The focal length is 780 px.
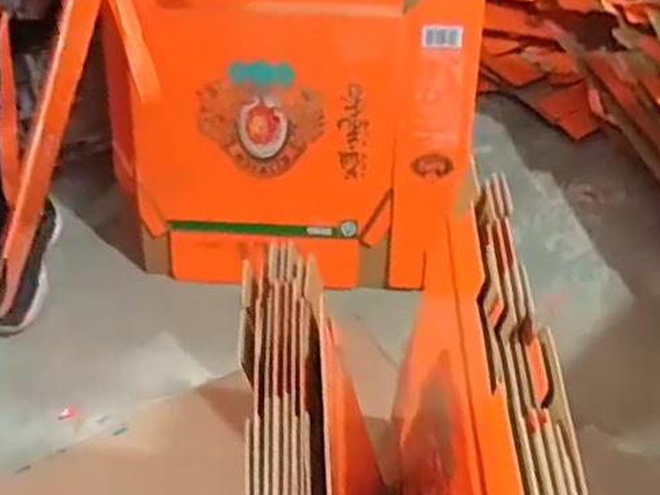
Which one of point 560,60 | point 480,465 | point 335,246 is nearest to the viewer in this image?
point 480,465

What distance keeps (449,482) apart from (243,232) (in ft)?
1.891

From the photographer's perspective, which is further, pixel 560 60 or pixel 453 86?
pixel 560 60

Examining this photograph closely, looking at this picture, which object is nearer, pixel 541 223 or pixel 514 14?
pixel 541 223

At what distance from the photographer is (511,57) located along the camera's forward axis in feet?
4.806

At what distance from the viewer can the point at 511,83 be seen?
1428 millimetres

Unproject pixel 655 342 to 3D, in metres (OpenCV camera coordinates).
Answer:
(0.465, 0.136, 1.103)

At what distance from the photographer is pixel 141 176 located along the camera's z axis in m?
1.087

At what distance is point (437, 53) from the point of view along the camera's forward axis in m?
1.008

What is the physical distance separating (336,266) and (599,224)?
0.441 metres

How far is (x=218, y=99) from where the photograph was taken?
1048 mm

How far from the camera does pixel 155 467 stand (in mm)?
966

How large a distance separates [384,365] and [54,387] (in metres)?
0.441

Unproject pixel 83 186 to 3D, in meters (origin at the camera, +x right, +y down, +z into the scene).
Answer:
(-0.381, -0.092, 1.229)

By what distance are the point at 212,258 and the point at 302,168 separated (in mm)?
189

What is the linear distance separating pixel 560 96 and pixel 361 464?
0.831 m

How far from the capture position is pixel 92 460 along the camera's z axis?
37.62 inches

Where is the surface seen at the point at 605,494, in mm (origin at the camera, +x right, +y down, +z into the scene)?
(335, 300, 923)

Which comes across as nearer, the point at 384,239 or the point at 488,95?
the point at 384,239

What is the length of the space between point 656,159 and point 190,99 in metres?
0.670

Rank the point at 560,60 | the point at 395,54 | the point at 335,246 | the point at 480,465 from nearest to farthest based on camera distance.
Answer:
the point at 480,465
the point at 395,54
the point at 335,246
the point at 560,60

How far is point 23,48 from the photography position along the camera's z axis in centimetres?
87.0

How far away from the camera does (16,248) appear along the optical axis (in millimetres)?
700
